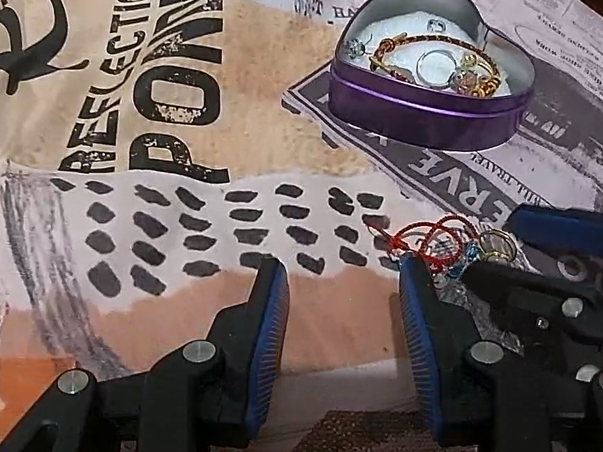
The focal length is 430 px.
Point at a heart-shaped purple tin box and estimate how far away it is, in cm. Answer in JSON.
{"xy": [435, 118], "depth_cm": 18.8}
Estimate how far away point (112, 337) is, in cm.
9.8
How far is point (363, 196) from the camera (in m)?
0.179
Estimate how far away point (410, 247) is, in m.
0.165
